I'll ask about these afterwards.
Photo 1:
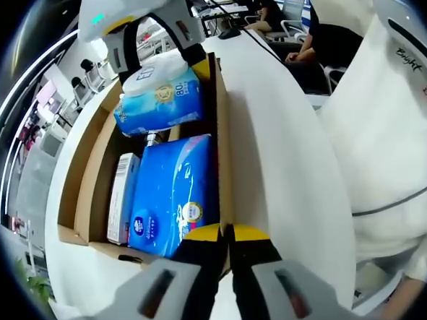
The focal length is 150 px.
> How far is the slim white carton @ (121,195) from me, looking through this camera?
15.4 cm
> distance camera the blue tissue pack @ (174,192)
14.2 cm
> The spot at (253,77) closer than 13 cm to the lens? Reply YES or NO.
NO
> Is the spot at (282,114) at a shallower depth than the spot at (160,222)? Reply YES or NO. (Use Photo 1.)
NO
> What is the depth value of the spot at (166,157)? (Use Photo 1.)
16.7 cm
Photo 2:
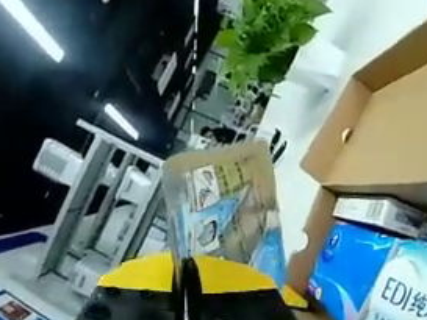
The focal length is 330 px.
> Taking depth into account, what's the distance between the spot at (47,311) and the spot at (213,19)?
494.3 cm
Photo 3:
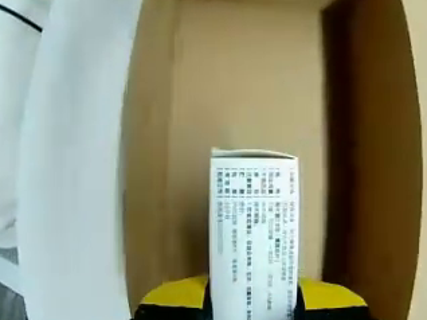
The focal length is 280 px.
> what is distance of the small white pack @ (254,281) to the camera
8.6 cm
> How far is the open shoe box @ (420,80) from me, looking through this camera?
12.5 cm
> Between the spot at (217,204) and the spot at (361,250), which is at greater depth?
the spot at (361,250)
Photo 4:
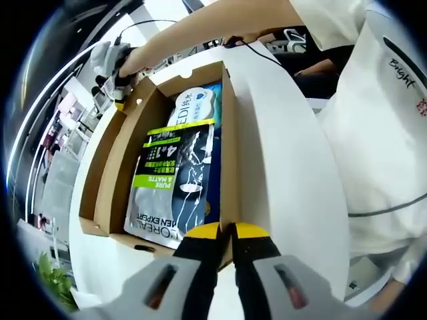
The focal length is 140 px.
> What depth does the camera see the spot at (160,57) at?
18.7 cm
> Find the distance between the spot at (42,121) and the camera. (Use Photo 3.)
21.4 cm
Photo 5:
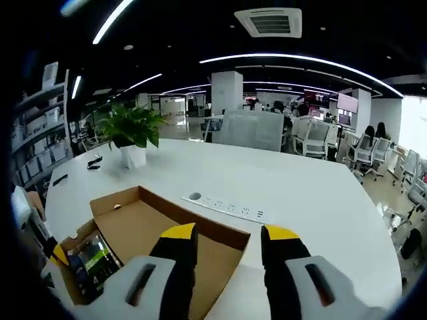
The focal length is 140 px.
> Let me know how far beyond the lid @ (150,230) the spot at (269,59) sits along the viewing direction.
306.8 cm
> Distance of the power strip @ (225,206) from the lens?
40.1 cm
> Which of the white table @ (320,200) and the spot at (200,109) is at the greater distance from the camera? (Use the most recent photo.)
the spot at (200,109)
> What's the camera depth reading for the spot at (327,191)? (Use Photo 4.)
14.7 cm
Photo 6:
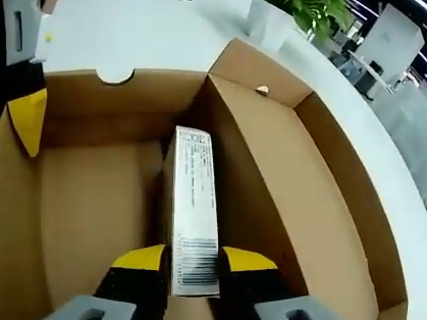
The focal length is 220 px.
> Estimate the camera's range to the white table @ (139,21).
38.5 cm
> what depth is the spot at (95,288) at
12.3 cm
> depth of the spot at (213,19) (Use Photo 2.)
524.5 cm
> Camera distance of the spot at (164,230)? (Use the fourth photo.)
13.0 cm
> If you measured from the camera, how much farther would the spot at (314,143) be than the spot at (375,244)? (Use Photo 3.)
4.6 cm
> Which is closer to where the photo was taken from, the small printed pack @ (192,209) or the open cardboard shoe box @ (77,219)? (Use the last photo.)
the small printed pack
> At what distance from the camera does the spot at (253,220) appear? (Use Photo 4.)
16.7 cm
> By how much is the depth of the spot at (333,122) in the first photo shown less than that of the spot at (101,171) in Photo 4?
4.9 cm
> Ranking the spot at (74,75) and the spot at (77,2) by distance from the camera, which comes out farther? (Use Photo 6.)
the spot at (77,2)
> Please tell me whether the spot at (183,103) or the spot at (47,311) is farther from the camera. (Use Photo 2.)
the spot at (183,103)
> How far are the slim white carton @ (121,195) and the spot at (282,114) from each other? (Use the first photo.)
25.9 cm
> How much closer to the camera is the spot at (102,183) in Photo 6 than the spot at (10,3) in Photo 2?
150.9 cm
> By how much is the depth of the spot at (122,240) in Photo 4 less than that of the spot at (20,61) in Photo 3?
9.9 cm
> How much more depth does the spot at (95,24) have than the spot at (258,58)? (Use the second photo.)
231.9 cm
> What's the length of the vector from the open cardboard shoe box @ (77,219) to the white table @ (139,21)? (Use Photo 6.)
43.8 cm
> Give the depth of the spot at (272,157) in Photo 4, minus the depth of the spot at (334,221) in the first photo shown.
6.8 cm
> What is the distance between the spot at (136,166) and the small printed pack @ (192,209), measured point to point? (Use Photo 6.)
9.6 cm
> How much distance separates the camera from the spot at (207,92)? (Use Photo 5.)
490.1 cm
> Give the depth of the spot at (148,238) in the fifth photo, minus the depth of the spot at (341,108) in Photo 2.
-19.1 cm
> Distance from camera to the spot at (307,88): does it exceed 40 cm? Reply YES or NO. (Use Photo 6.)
NO
